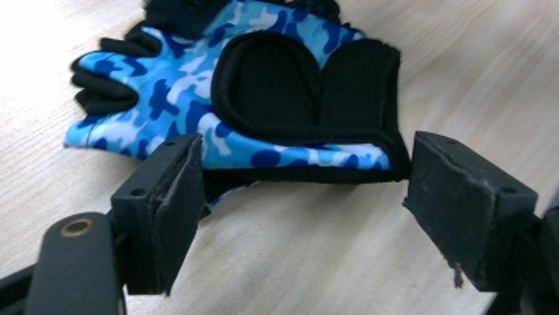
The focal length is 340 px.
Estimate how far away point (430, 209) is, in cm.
8.7
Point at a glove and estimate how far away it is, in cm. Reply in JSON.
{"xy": [280, 85], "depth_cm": 12.8}
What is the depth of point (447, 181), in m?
0.080
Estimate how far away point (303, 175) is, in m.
0.106
